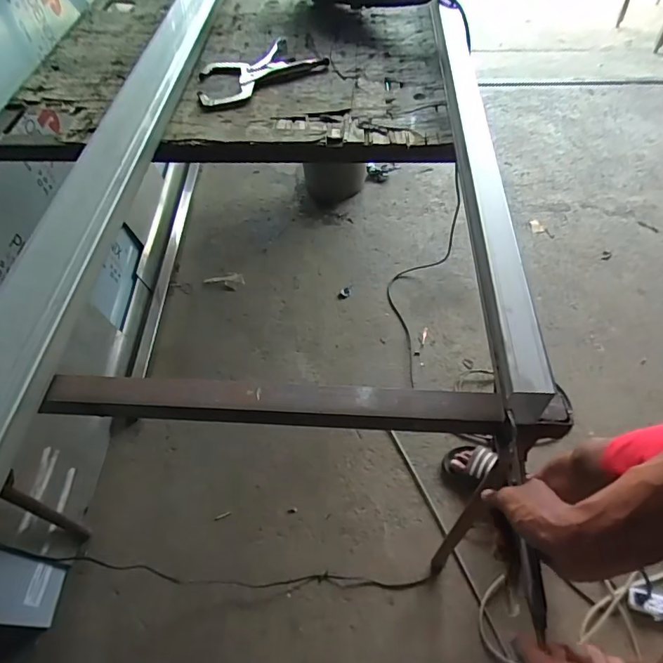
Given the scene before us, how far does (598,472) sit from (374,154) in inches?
25.61

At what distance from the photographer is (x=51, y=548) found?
111.3 centimetres

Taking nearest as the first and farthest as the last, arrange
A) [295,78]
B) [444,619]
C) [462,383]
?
[295,78] → [444,619] → [462,383]

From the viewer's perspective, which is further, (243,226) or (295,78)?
(243,226)

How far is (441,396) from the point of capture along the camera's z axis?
1.724ft

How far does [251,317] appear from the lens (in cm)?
159.5

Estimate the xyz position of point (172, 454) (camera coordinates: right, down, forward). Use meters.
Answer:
(-0.456, 0.353, 1.319)

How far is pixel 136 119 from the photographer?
0.882 metres

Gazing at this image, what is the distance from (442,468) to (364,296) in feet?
2.132

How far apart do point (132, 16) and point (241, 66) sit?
44.5 cm

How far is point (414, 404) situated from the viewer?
0.520m

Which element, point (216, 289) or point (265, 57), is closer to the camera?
point (265, 57)

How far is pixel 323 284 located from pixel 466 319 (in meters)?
0.515

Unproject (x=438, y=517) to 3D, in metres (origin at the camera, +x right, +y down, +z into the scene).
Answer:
(0.284, 0.495, 1.223)

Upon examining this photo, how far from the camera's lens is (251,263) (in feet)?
5.686

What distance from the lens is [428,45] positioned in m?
1.003

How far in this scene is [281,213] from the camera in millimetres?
1906

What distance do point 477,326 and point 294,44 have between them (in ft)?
3.280

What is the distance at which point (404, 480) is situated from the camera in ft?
4.157

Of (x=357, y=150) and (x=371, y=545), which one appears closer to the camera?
(x=357, y=150)

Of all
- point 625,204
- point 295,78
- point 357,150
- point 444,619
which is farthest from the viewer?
point 625,204

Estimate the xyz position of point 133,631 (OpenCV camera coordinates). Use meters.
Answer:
(-0.465, 0.704, 1.079)

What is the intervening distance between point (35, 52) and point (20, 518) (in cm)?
123.3
